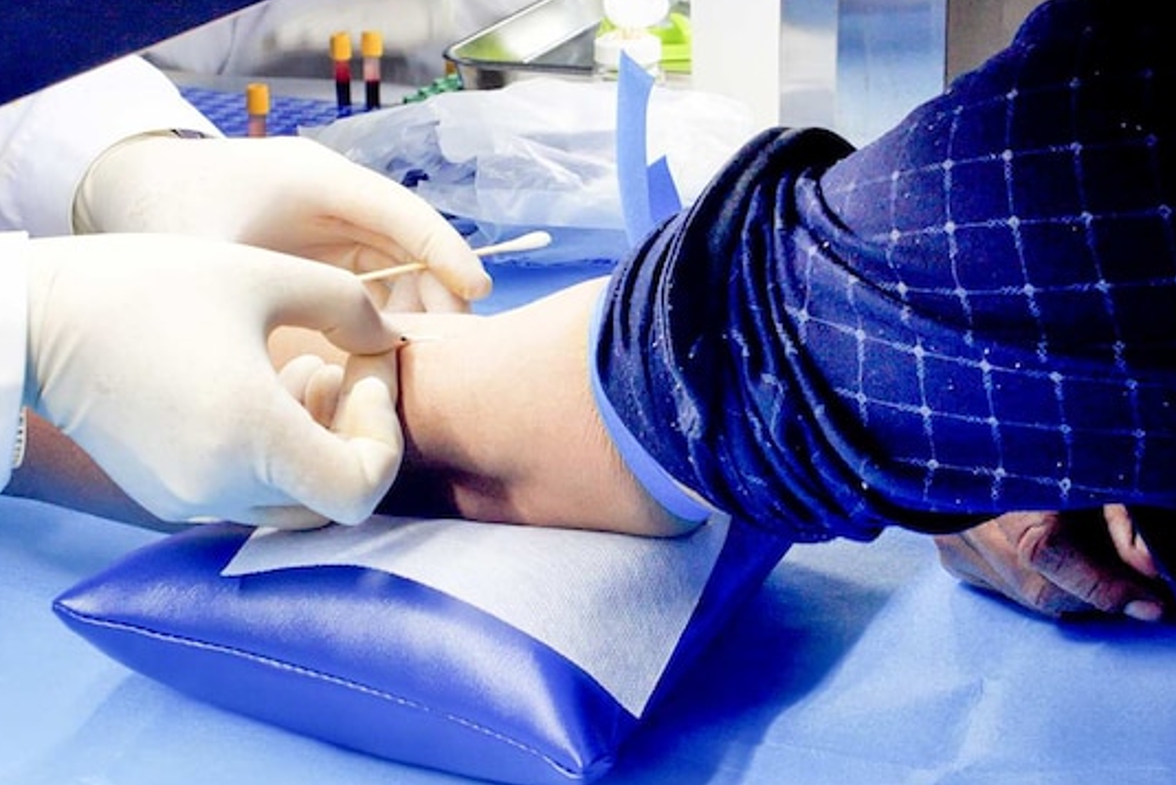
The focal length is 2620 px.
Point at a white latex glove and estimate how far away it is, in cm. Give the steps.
Location: (278, 207)
Edge pixels: (93, 168), (475, 256)
Size in the image = √((475 − 93)² + (256 − 168)²) = 392 px
Real size ≈ 14.8 cm
Depth = focal length × real size ÷ size in the image = 2620 × 14.8 ÷ 392 = 98.9 cm
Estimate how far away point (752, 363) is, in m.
0.768
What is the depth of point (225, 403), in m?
0.802
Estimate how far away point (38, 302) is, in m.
0.786
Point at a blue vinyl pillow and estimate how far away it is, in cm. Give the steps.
Location: (429, 634)
Edge pixels: (53, 607), (713, 634)
Size in the image = √((713 − 53)² + (634 − 607)²) = 661 px
Real size ≈ 21.1 cm
Depth = focal length × real size ÷ size in the image = 2620 × 21.1 ÷ 661 = 83.6 cm
